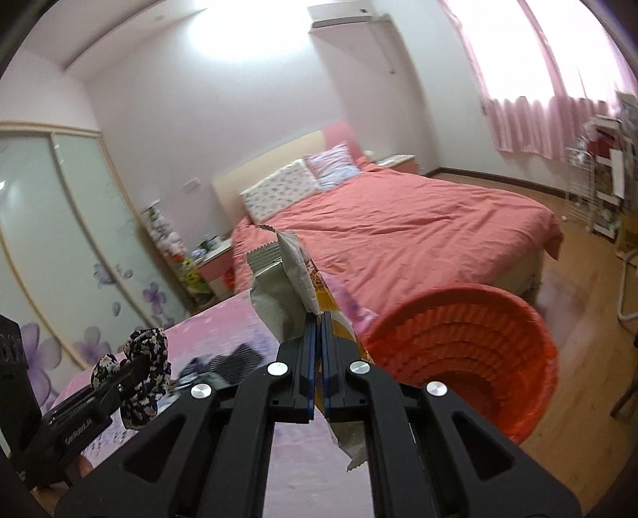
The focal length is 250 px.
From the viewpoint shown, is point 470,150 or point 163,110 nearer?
point 163,110

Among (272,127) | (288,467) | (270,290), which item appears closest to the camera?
(270,290)

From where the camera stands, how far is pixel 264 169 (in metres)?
2.102

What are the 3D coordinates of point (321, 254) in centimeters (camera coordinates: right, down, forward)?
(1.2, -2.2, 112.8)

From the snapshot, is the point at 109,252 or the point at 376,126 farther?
the point at 376,126

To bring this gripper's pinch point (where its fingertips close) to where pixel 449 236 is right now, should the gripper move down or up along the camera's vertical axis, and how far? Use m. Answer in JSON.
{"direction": "up", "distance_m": 0.119}

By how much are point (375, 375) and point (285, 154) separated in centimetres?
229.8

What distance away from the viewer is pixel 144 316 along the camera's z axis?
1.478 metres

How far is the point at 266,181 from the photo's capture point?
2.044 metres

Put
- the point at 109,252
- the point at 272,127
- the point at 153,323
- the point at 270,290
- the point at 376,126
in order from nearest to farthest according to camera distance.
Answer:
the point at 270,290 < the point at 109,252 < the point at 153,323 < the point at 272,127 < the point at 376,126

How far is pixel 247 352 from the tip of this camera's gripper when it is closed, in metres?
0.284

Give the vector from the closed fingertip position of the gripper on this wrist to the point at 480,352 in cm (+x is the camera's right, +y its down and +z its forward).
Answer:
(26.1, 11.5, 18.6)

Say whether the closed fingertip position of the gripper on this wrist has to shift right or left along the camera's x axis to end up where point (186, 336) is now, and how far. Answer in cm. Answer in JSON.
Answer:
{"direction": "left", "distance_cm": 30.1}

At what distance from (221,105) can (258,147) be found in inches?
22.48

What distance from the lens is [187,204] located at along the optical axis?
205.9 centimetres

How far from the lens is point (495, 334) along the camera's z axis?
27.5cm

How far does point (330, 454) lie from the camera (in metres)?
0.180

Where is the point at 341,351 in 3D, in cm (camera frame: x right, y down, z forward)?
(0.9, 3.5, 8.9)

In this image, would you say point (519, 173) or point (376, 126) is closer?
point (519, 173)

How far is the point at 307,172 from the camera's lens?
2.088 meters

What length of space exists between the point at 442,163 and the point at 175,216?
10.091 feet

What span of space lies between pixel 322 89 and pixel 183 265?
2172mm

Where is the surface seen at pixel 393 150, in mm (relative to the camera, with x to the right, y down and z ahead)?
(824, -1204, 2466)

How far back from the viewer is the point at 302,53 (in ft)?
5.977

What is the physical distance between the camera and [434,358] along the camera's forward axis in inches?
14.98

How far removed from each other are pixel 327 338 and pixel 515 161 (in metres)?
2.578

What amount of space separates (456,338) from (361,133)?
244.0 centimetres
